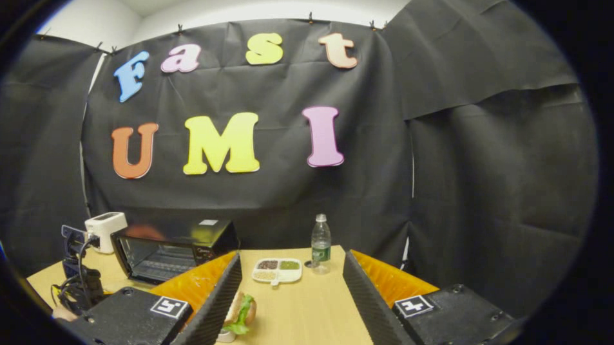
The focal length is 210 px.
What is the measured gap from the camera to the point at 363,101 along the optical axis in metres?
0.95

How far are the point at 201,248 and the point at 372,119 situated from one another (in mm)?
931

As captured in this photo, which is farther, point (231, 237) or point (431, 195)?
point (431, 195)

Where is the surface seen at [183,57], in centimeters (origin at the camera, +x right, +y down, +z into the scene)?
(-65.9, -72.7, 82.8)

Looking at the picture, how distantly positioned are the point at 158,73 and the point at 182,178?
2.315 feet

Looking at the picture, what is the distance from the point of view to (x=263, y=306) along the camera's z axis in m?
0.41

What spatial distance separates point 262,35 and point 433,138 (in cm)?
105.0

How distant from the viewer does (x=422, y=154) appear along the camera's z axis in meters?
0.84

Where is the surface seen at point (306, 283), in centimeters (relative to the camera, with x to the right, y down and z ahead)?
(0.5, 36.9, 53.0)

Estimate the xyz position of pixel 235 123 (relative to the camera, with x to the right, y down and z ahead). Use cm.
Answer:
(-32.1, -25.2, 88.1)

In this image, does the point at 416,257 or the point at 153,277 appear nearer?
the point at 153,277

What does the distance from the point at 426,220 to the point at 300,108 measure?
819 millimetres

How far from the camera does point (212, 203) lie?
0.85 meters

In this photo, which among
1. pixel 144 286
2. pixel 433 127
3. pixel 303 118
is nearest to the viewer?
pixel 144 286

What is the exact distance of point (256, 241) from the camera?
877 millimetres

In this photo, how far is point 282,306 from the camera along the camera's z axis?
41.5 cm

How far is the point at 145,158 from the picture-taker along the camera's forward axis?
2.579 feet

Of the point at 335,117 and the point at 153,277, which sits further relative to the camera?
the point at 335,117

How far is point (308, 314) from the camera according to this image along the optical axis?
381mm

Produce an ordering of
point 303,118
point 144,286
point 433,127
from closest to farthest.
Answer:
point 144,286 < point 433,127 < point 303,118

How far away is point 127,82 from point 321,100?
3.633ft

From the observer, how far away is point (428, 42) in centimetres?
62.9

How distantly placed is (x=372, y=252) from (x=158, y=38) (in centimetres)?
188.6
